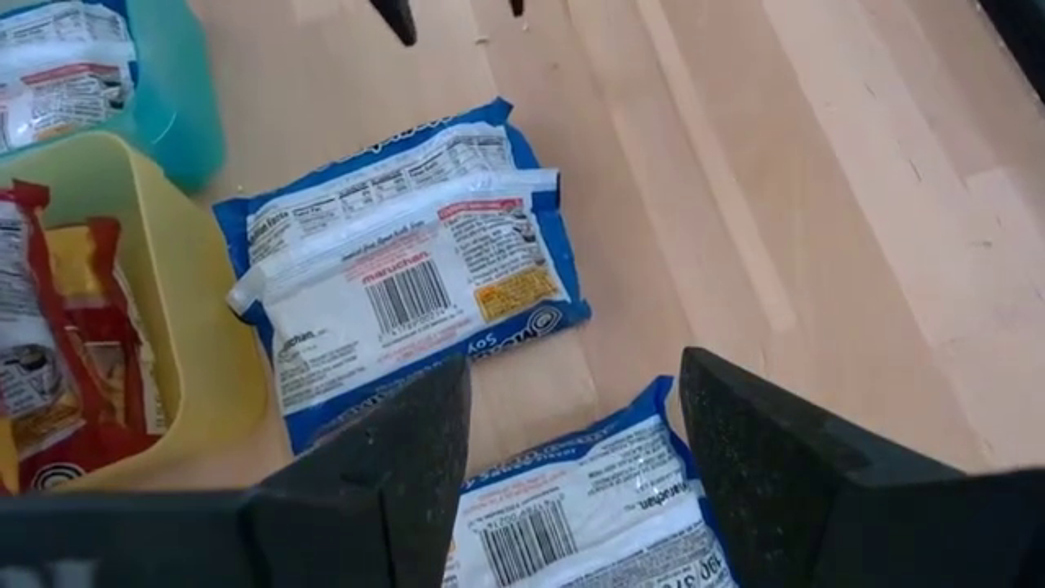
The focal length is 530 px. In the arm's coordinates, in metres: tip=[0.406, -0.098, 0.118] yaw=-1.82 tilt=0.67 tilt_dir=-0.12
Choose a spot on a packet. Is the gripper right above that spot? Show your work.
Packet: at (433, 280)
Spot straight below the gripper: (574, 421)
Offset right in the picture ≈ -0.055 m
Offset up in the picture ≈ 0.053 m
Picture right, in the arm's axes = (cos(yaw), sin(yaw)) = (cos(-1.82), sin(-1.82)) = (-0.247, -0.969)
Picture up, in the arm's axes = (-sin(yaw), cos(yaw)) = (0.969, -0.247)
Move = offset right · picture right + offset up · picture up = -0.055 · (-0.247, -0.969) + 0.053 · (0.969, -0.247) = (0.065, 0.040) m
New position = tip + move = (0.406, -0.098) + (0.065, 0.040) = (0.471, -0.058) m
Length of the move = √(0.065² + 0.040²) = 0.076 m
Lined up (within 0.02 m)? 0.076 ≥ 0.02, so no
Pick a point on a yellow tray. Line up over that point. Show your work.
Yellow tray: at (106, 182)
Spot straight below the gripper: (574, 421)
Offset right in the picture ≈ -0.189 m
Offset up in the picture ≈ 0.092 m
Picture right, in the arm's axes = (cos(yaw), sin(yaw)) = (cos(-1.82), sin(-1.82)) = (-0.247, -0.969)
Picture up, in the arm's axes = (-sin(yaw), cos(yaw)) = (0.969, -0.247)
Move = offset right · picture right + offset up · picture up = -0.189 · (-0.247, -0.969) + 0.092 · (0.969, -0.247) = (0.136, 0.160) m
New position = tip + move = (0.406, -0.098) + (0.136, 0.160) = (0.542, 0.062) m
Length of the move = √(0.136² + 0.160²) = 0.210 m
Already lined up (within 0.02 m)? 0.210 ≥ 0.02, so no
